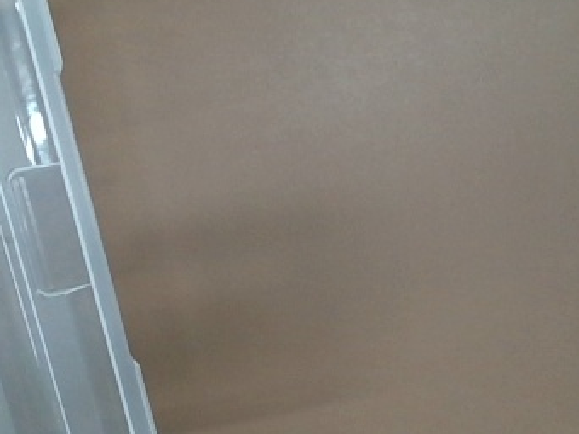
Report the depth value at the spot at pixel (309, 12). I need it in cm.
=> 59.0 cm
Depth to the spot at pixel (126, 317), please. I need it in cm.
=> 62.0 cm
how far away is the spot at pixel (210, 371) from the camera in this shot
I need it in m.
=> 0.627 m
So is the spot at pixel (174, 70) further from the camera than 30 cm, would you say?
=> yes
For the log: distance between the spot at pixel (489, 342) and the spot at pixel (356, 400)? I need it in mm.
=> 138 mm
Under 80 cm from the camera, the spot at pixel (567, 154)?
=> yes
